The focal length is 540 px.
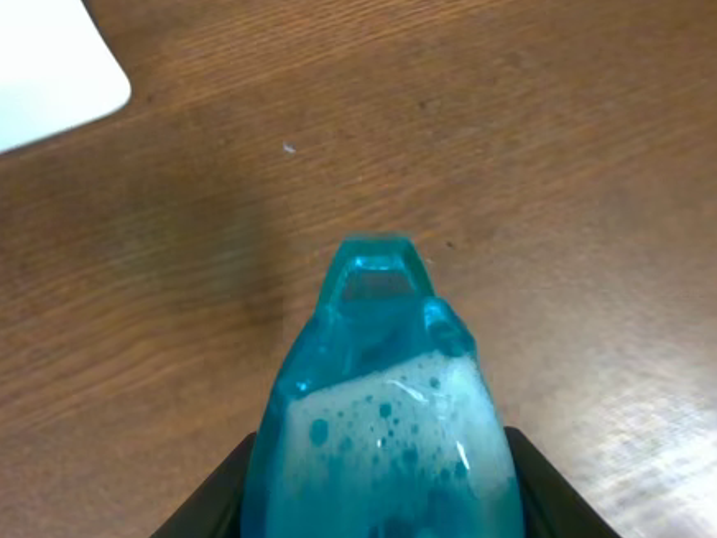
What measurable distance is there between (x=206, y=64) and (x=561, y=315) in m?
0.207

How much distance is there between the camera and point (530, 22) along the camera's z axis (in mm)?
264

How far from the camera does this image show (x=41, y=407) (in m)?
0.235

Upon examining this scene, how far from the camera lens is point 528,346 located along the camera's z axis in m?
0.259

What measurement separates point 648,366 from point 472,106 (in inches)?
6.31

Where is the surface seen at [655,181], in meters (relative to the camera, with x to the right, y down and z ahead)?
(0.155, -0.046, 0.269)

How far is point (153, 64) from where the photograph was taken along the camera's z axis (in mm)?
244

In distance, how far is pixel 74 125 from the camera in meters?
0.239

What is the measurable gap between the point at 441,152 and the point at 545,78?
67 mm

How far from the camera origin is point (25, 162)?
237 millimetres

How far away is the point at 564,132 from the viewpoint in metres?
0.264

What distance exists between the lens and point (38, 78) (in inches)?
7.72

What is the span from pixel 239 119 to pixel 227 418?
136 mm

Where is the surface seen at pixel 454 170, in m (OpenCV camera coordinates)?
(0.047, -0.048, 0.258)

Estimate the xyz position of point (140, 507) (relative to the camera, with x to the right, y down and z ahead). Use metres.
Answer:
(-0.095, 0.105, 0.238)

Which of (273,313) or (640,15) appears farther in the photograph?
(640,15)

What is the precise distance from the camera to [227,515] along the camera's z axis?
0.070 meters

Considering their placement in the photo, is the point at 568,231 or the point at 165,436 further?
the point at 568,231

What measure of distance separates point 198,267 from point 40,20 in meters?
0.108

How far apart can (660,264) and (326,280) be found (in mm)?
173
